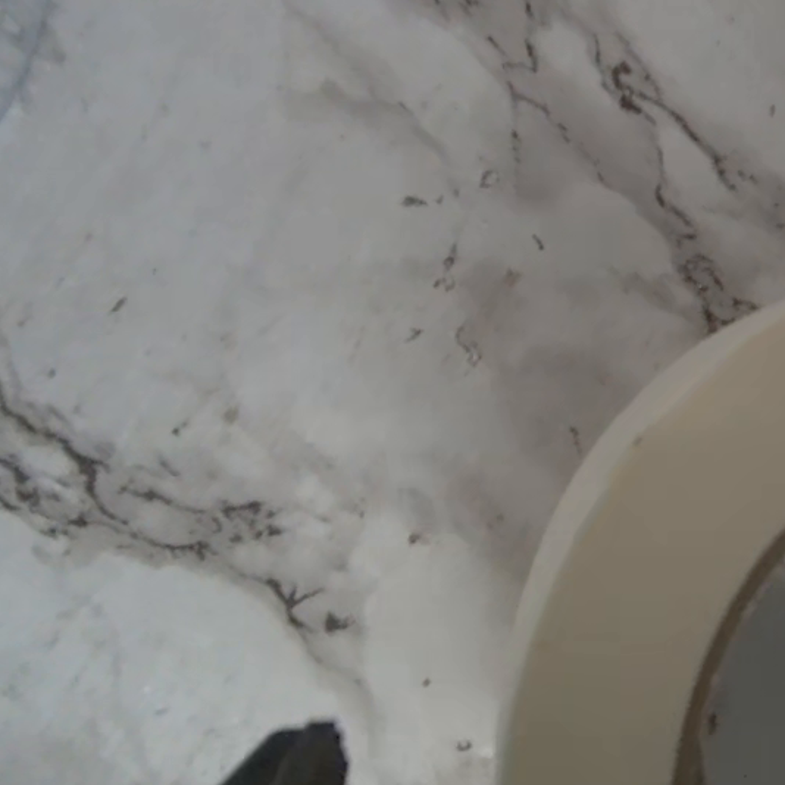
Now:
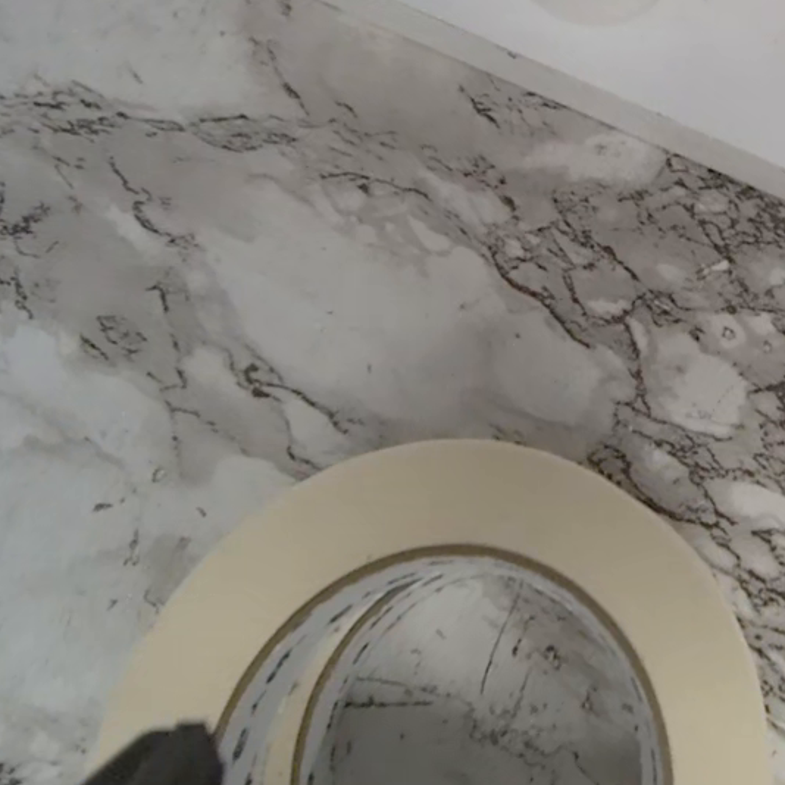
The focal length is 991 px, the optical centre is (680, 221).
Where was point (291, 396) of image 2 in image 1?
[669, 120]
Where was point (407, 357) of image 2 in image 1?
out of view
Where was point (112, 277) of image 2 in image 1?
out of view
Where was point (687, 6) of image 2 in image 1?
out of view
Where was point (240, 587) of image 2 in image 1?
[769, 411]
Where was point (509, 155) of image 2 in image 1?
out of view
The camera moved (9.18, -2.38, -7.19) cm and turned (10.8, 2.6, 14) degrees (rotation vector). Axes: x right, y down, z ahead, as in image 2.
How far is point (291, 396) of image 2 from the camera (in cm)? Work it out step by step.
Match in image 1: (669, 120)
Lens distortion: small, but non-square pixels can throw off triangulation
Depth by eye ~ 26.1 cm
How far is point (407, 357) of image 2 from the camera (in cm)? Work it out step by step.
Match in image 1: out of view, so can't triangulate
Depth by eye ~ 26.8 cm
